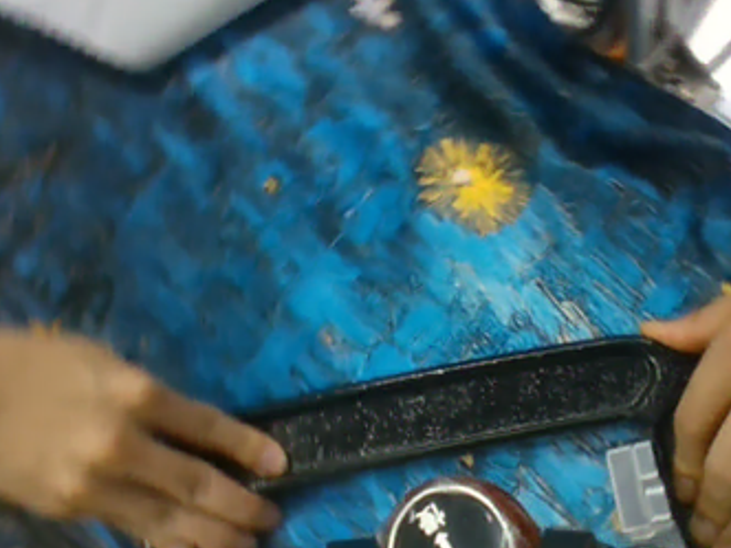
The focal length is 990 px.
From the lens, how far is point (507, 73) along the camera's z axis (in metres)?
0.522

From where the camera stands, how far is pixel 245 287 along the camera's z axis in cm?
53.6

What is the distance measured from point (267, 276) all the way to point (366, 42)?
14.0 centimetres

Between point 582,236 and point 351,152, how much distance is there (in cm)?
13.3

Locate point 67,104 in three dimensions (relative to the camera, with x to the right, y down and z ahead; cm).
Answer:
(-16.7, -9.6, 58.7)

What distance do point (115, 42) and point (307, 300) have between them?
17.4 cm

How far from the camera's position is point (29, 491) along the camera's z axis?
0.454 metres

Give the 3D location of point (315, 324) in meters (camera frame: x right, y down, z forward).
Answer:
(-0.025, 0.026, 0.522)

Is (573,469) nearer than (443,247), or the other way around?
(573,469)

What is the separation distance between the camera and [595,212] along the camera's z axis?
497mm

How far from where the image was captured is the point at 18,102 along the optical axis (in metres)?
0.595

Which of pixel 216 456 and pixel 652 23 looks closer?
pixel 652 23

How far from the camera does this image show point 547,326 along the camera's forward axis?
19.40 inches

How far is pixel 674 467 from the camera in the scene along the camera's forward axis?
0.444m

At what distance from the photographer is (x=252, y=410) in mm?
512

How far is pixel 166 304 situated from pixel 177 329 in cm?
1.5

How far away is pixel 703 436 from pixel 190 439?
239 millimetres

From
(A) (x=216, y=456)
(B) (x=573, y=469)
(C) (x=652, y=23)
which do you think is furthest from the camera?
(A) (x=216, y=456)

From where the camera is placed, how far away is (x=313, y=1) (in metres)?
0.565

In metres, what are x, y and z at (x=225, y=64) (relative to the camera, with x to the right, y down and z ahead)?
(-0.077, -0.117, 0.569)

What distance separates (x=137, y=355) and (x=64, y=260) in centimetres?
7.0

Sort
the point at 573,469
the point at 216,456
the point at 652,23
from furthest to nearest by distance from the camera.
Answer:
1. the point at 216,456
2. the point at 573,469
3. the point at 652,23

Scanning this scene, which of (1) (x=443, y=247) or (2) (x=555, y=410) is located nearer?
(2) (x=555, y=410)
